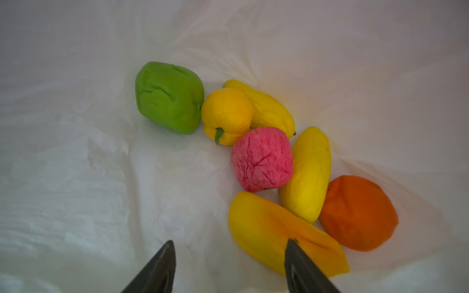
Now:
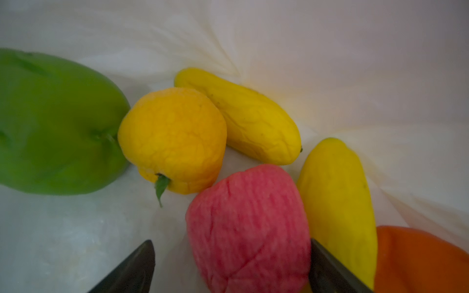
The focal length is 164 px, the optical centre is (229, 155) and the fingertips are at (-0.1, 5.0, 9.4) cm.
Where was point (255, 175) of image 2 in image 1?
[267, 127]
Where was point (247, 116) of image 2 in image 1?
[264, 107]
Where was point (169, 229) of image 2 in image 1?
[216, 163]
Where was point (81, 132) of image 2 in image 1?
[190, 101]
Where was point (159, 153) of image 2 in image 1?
[224, 114]
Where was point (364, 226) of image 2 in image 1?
[323, 165]
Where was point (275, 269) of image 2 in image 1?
[275, 164]
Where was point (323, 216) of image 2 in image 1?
[301, 158]
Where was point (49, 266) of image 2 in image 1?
[163, 165]
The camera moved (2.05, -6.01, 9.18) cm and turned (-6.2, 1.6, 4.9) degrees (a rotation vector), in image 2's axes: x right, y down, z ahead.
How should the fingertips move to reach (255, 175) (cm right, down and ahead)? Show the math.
In image 1: (267, 127)
Lens distortion: small, but non-square pixels can throw off triangulation
Estimated depth ≈ 8.4 cm
Right of the camera = (x - centre x) * depth / focal length = (255 - 229) * 8.4 / 164 = 1.3 cm
Down from the camera = (y - centre y) * depth / focal length = (175 - 155) * 8.4 / 164 = 1.0 cm
Offset = (right, down, depth) - fingertips = (1.3, 1.0, 8.4) - (-0.1, 5.0, 9.4) = (1.4, -4.0, -1.0) cm
Is that point where the fingertips would close? no
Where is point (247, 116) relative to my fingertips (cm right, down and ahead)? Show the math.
In image 1: (264, 107)
Lens distortion: small, but non-square pixels can throw off triangulation
Estimated depth ≈ 12.5 cm
Right of the camera ≈ 1.3 cm
Down from the camera ≈ -2.8 cm
Offset = (right, down, depth) - fingertips = (1.3, -2.8, 12.5) - (-0.1, 5.0, 9.4) = (1.4, -7.8, 3.1) cm
Is that point where the fingertips would close? no
